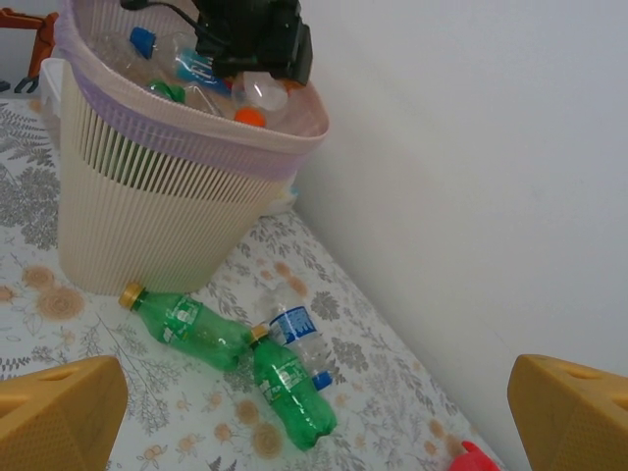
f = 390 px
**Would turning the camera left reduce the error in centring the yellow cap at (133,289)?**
yes

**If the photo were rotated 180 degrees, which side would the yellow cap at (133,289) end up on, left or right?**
right

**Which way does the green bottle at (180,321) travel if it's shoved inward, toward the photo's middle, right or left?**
right

